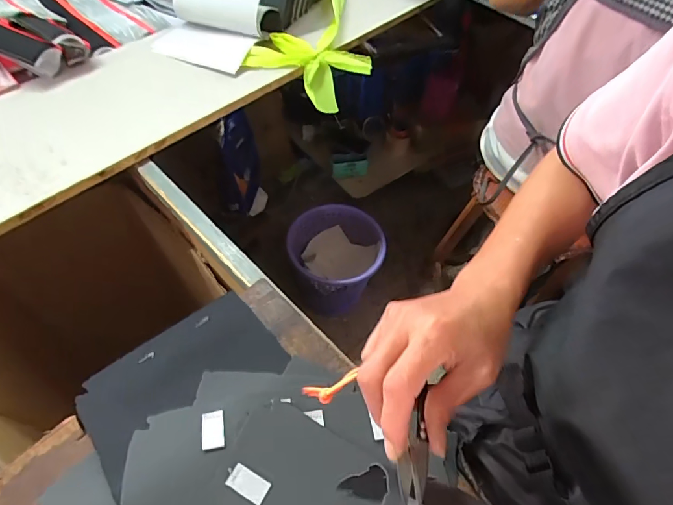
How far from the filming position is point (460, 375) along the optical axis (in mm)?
235

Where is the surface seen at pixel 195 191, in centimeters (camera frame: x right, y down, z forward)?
(-52.9, -22.7, 151.8)

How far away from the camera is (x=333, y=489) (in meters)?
0.38

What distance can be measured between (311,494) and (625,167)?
0.37 m

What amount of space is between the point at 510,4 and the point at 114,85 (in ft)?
2.51

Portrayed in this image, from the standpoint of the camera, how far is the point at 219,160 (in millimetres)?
1444

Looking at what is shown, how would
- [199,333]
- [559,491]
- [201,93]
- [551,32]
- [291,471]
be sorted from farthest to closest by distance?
[201,93] → [551,32] → [199,333] → [291,471] → [559,491]

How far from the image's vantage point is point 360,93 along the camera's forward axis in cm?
132.3

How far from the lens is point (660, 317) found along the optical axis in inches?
7.25

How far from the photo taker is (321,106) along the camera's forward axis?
32.45 inches

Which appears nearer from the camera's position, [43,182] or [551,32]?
[43,182]

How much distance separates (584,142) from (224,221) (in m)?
1.34

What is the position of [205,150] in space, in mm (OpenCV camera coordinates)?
(-450, -349, 1394)

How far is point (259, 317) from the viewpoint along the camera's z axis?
48.8 centimetres

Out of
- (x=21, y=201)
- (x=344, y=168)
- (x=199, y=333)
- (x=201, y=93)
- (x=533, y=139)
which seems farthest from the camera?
(x=344, y=168)

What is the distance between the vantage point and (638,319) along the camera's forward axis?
191mm

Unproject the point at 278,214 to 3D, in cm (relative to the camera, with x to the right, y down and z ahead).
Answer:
(-20.6, -13.5, 144.8)

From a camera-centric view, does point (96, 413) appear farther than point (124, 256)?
No

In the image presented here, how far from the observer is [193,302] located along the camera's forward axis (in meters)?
1.06

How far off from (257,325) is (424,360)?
30.2 cm

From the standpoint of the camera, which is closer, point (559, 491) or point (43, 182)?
point (559, 491)

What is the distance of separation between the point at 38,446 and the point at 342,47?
800mm

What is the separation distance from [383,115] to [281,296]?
111.7 centimetres
